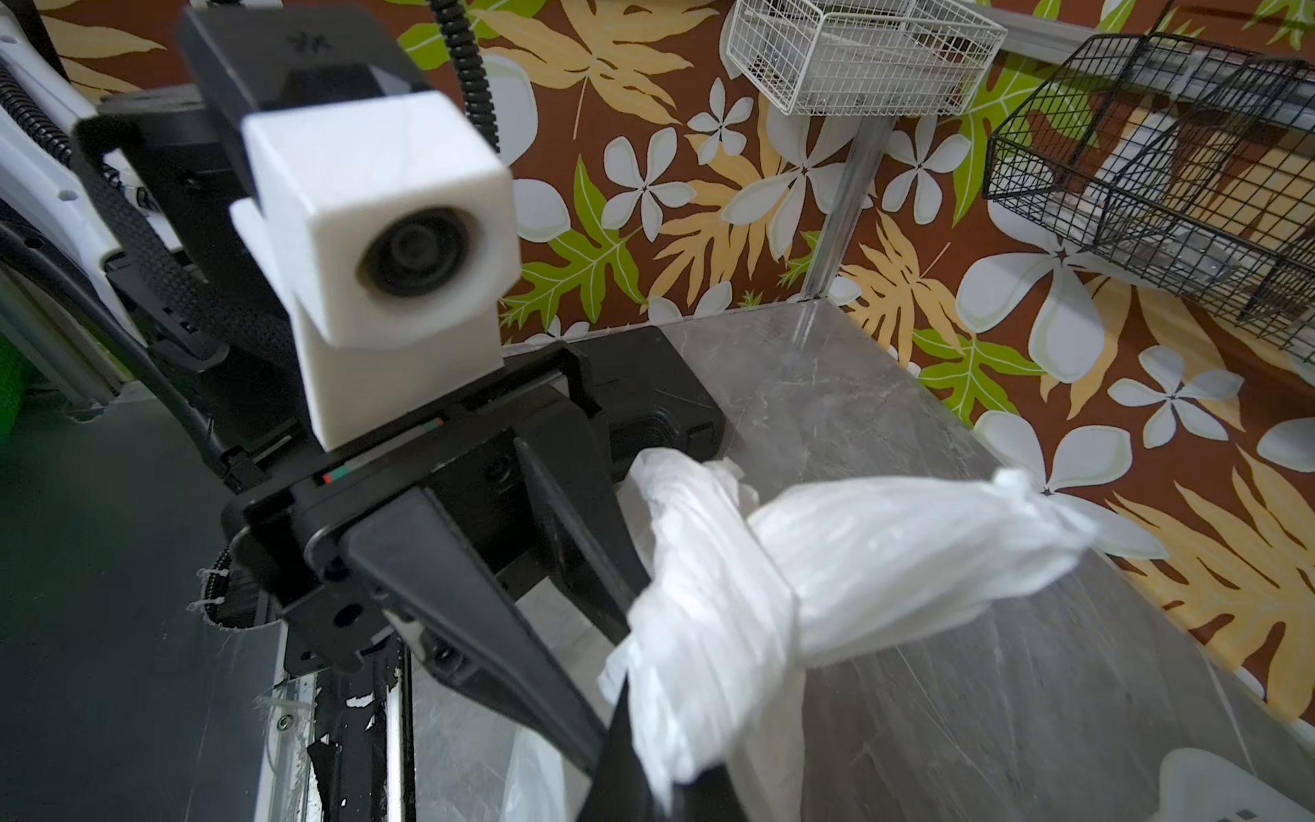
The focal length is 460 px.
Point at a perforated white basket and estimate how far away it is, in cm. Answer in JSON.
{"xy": [897, 58], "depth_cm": 48.7}
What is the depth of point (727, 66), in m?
0.579
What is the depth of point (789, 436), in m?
0.600
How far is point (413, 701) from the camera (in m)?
0.365
